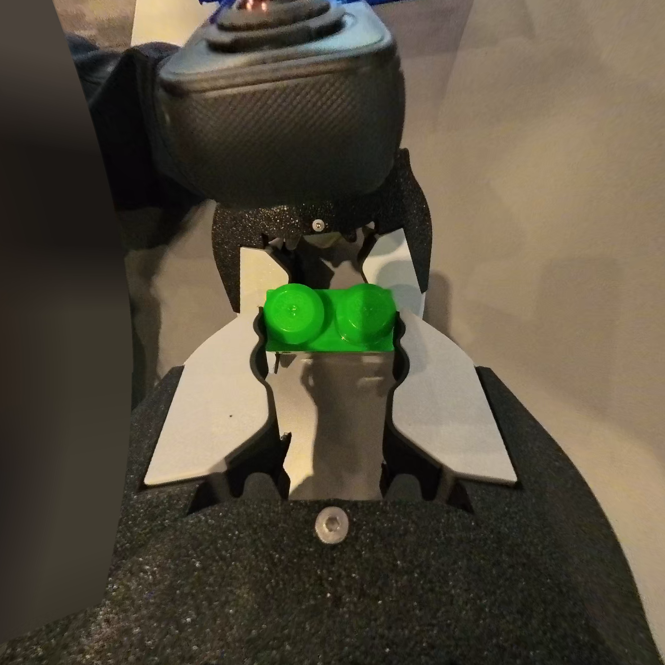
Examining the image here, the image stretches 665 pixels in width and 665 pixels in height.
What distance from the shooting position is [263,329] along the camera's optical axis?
0.403 feet

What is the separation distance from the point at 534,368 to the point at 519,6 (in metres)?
0.36

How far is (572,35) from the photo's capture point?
26.7cm

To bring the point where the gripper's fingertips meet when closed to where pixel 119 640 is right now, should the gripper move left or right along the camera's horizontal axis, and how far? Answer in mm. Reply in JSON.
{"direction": "left", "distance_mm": 28}

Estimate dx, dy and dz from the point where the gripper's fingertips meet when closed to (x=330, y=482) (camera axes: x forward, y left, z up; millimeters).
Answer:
(57, 1, -117)

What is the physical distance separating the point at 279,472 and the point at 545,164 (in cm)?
33.5

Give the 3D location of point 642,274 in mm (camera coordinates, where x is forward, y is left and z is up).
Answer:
(214, -238, 45)

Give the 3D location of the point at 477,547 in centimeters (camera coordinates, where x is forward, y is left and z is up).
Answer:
(4.5, -2.4, -3.5)

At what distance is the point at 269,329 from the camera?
0.12 m

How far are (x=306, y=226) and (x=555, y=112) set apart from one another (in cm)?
28.2

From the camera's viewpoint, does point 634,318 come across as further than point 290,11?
Yes

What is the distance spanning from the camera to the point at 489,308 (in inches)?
8.58

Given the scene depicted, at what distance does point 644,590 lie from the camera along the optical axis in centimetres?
17.3

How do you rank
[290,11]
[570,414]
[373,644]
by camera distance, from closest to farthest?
1. [373,644]
2. [290,11]
3. [570,414]

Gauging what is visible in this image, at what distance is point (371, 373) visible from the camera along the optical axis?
21.5 centimetres

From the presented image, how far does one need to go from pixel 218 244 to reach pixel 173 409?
3.91 inches

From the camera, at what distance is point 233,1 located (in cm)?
8.6

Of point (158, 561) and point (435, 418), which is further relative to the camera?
point (435, 418)

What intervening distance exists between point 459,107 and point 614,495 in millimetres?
334

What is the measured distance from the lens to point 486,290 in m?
0.22

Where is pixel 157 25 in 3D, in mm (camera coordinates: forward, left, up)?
(313, 196, 344)

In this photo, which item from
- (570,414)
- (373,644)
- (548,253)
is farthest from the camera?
(548,253)

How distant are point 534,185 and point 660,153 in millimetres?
106

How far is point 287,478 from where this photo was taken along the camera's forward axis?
7.98 inches

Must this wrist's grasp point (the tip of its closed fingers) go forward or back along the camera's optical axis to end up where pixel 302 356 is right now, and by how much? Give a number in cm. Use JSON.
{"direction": "forward", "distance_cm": 7.8}

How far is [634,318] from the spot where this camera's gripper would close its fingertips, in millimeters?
235

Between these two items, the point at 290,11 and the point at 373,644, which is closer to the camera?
the point at 373,644
